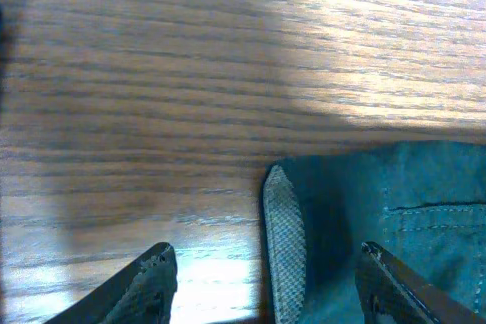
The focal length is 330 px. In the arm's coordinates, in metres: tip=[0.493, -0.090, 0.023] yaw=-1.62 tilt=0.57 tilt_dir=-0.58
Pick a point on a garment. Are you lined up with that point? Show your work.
Garment: at (470, 208)
Where the gripper would land: (240, 234)
Error right in the picture ~ 0.090 m
Error up in the picture ~ 0.009 m
Picture right, in the arm's axes = (cos(yaw), sin(yaw)) = (cos(-1.62), sin(-1.62)) = (-0.049, -0.999)
Picture up, in the arm's axes = (-sin(yaw), cos(yaw)) = (0.999, -0.049)
Move = error right * picture right + error up * picture up = 0.090 * (-0.049, -0.999) + 0.009 * (0.999, -0.049) = (0.005, -0.090) m
Target = tip + move = (0.493, -0.090) + (0.005, -0.090) = (0.498, -0.180) m
Distance to move = sqrt(0.005**2 + (-0.090)**2) = 0.090 m
Lined up (within 0.02 m)? 0.090 >= 0.02, so no
